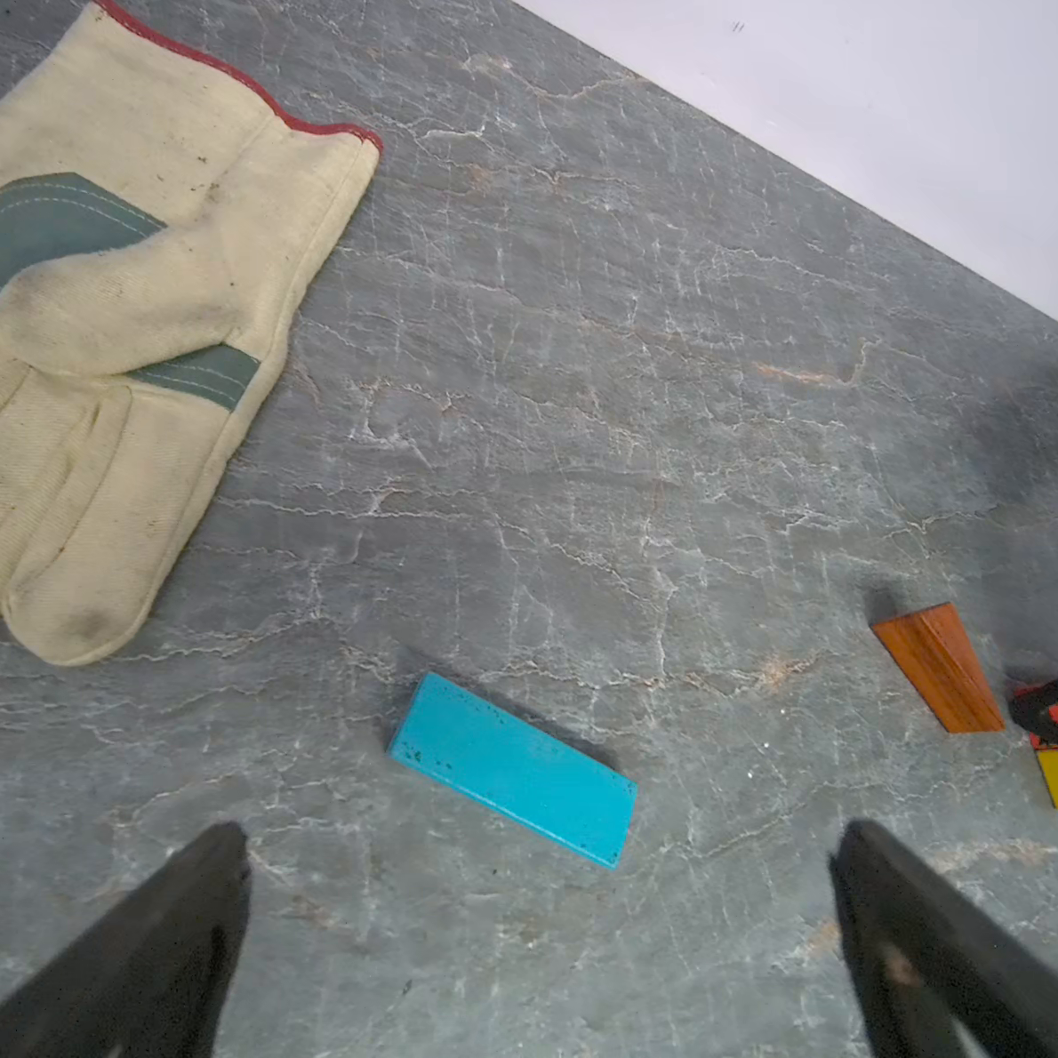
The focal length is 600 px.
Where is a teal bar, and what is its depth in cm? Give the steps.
Location: (460, 741)
Edges: (408, 713), (629, 826)
Apparent span = √((629 − 408)² + (826 − 713)²) = 248 px
Actual span ≈ 9.0 cm
Distance from the camera = focal length × actual span ÷ apparent span = 600 × 9.0 ÷ 248 = 21.8 cm
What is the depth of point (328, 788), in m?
0.204
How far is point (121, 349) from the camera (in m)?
0.208
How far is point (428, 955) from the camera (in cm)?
19.8
